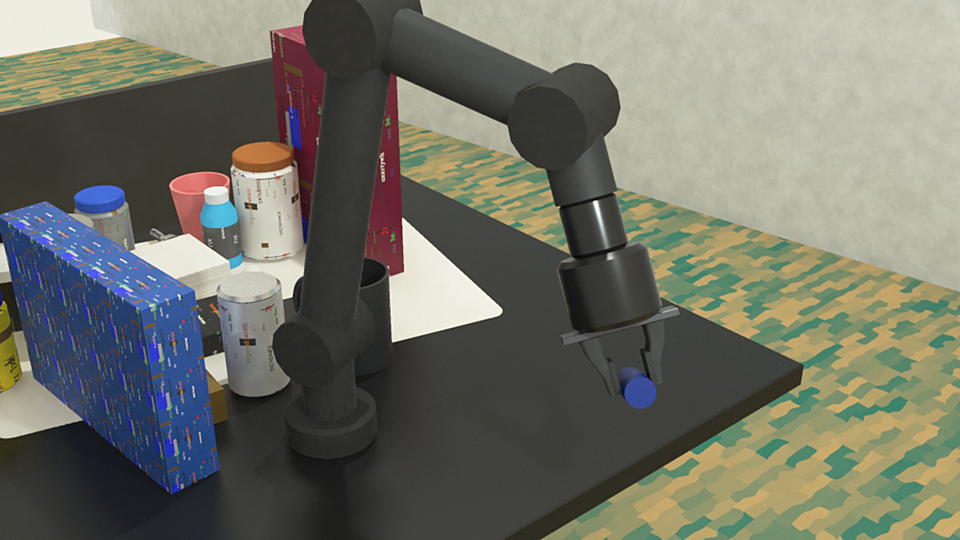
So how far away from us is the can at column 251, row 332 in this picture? Approximately 1.09 m
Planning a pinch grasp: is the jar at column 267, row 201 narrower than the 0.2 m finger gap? Yes
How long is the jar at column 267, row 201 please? Approximately 0.16 m
